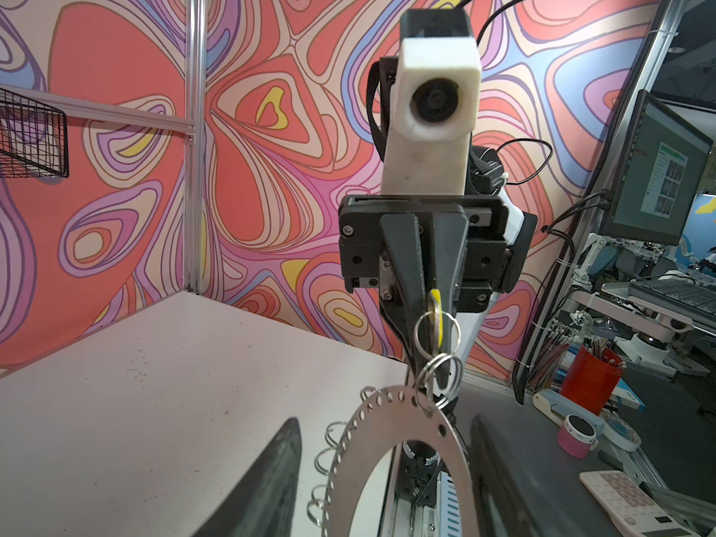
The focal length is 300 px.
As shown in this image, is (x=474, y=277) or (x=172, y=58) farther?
(x=172, y=58)

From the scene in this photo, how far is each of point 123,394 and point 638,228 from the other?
1035 millimetres

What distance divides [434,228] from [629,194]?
0.588 metres

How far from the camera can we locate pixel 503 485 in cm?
6.5

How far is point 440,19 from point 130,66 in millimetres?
837

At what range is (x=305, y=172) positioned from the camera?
32.28 inches

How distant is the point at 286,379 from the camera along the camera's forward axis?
0.709 metres

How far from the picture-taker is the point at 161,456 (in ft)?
1.690

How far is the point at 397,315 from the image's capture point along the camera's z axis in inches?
6.69

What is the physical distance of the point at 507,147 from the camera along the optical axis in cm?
66.7

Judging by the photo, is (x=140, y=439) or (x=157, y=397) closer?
(x=140, y=439)

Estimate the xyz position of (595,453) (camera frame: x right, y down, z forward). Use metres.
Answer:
(0.536, 0.390, 0.640)

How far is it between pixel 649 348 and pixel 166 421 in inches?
57.77

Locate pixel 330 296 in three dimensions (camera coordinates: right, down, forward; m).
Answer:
(-0.076, 0.076, 0.906)

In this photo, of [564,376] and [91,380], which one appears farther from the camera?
[564,376]

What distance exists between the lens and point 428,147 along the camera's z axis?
15.5 centimetres

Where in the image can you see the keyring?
(328,436)

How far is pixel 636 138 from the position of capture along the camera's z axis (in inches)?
18.64
